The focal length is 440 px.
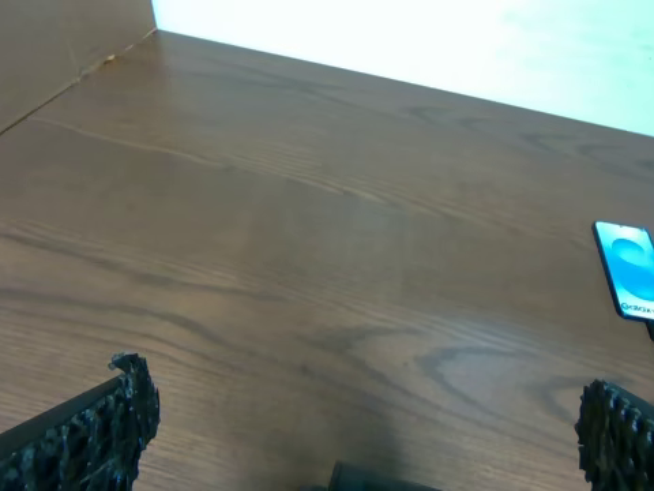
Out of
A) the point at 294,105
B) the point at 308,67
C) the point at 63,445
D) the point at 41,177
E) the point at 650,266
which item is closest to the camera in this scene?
the point at 63,445

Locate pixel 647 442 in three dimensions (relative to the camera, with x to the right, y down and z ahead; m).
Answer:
(0.054, 0.033, 0.068)

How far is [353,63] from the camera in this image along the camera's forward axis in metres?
0.810

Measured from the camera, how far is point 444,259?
0.512 meters

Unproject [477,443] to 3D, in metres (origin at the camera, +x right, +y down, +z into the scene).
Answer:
(0.130, 0.172, 0.371)

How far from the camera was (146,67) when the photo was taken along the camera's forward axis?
2.531ft

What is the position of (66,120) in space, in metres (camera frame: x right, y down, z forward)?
(-0.363, -0.175, 0.653)

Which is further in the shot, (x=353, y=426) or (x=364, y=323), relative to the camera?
(x=364, y=323)

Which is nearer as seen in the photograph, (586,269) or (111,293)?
(111,293)

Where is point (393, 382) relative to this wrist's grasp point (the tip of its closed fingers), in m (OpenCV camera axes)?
(0.053, 0.093, 0.311)

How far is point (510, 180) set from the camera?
2.050ft

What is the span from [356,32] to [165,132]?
0.372 meters

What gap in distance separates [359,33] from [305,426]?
65.7cm

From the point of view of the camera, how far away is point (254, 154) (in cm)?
62.5

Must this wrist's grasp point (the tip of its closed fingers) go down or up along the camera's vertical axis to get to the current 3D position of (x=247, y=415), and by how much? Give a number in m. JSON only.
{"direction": "down", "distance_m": 0.110}

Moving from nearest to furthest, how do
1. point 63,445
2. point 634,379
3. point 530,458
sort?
point 63,445 → point 530,458 → point 634,379

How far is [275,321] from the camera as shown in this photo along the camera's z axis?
44.6 centimetres

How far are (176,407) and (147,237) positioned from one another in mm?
205

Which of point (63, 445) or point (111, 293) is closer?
point (63, 445)

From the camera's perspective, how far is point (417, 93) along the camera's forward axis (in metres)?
0.780

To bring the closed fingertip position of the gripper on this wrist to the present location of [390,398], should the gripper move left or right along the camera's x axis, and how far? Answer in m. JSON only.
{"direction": "right", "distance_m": 0.049}

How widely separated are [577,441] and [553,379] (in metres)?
0.059

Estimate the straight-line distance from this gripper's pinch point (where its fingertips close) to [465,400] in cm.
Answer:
34.3

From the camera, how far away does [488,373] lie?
416 millimetres

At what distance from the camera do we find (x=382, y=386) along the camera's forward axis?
404 mm

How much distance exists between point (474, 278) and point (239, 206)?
0.295m

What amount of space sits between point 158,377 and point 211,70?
0.566m
